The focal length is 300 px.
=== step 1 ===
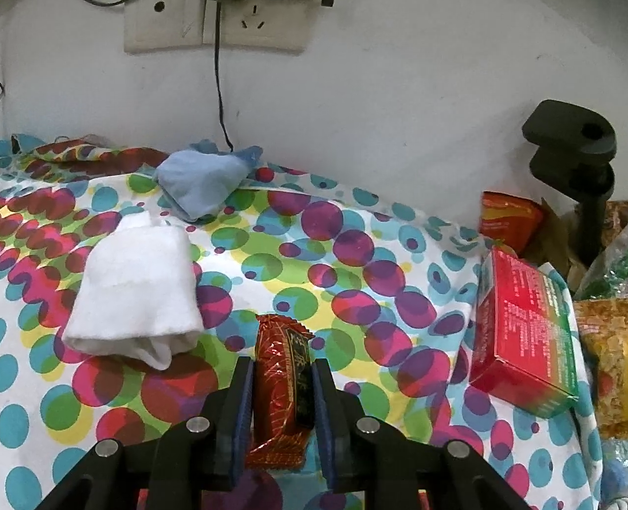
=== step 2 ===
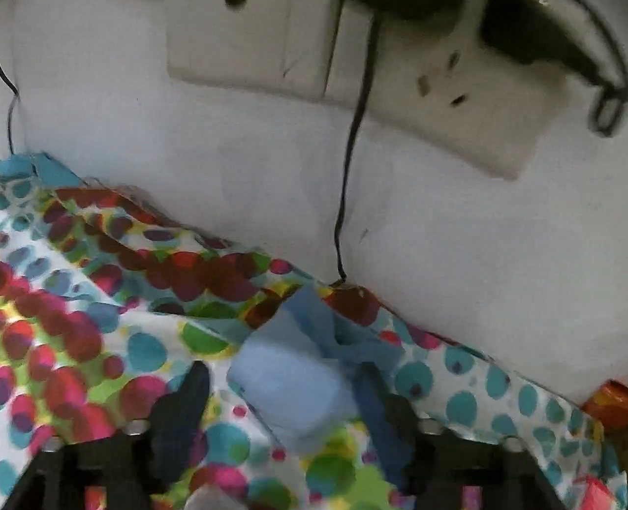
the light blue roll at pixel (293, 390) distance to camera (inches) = 4.3
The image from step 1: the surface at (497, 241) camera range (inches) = 10.7
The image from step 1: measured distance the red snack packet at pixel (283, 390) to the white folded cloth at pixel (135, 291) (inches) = 2.7
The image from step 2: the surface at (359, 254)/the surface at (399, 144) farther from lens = surface at (359, 254)
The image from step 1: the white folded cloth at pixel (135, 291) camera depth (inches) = 4.1
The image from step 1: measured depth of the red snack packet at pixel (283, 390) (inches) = 3.9
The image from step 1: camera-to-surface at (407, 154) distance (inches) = 9.8
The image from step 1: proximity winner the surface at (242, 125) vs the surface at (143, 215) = surface at (143, 215)
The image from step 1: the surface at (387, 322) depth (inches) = 6.6
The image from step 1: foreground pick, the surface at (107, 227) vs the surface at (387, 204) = surface at (107, 227)
